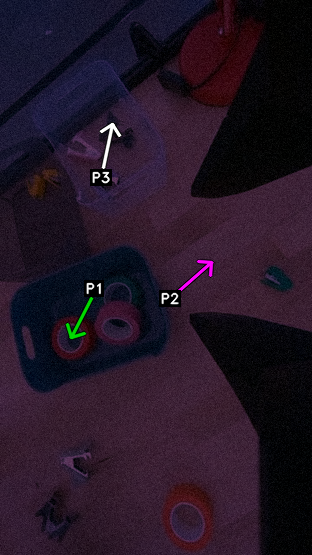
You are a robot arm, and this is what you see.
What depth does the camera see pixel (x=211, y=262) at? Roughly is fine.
40 centimeters
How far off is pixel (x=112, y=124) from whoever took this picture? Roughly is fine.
43 centimeters
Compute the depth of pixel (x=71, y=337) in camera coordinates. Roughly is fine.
43 centimeters
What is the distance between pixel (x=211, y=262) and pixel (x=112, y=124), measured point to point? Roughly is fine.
26 centimeters
